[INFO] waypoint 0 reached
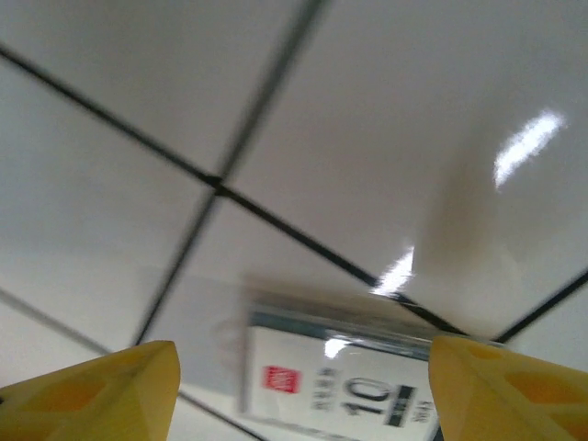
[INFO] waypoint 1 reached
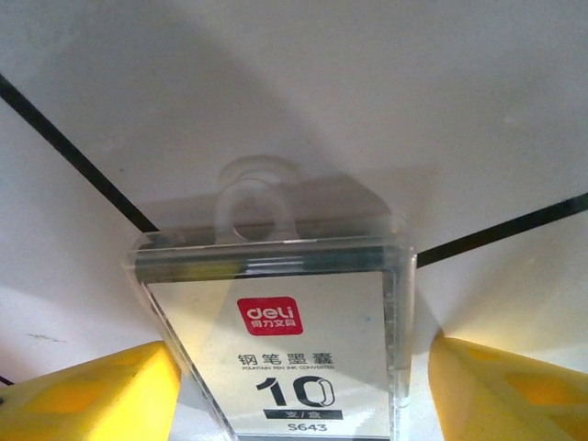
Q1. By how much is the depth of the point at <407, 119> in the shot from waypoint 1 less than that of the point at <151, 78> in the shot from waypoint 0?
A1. 0.040 metres

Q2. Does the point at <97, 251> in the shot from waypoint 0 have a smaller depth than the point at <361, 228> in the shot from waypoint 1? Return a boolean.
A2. false

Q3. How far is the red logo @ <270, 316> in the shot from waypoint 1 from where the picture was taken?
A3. about 0.074 metres

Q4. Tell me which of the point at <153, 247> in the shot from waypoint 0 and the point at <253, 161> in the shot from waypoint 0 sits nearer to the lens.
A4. the point at <253, 161> in the shot from waypoint 0

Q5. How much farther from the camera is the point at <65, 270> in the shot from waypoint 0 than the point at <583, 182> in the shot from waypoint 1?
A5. 0.076 metres

